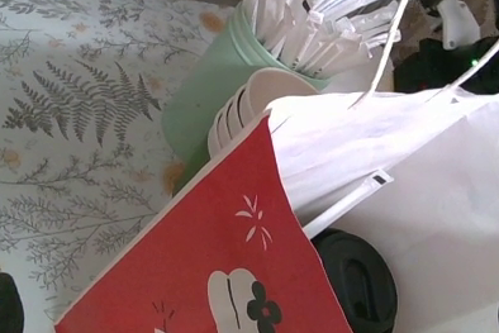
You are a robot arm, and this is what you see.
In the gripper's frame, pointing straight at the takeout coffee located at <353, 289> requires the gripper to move down.
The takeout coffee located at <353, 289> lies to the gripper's right.
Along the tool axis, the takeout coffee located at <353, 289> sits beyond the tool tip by 17.7 centimeters.
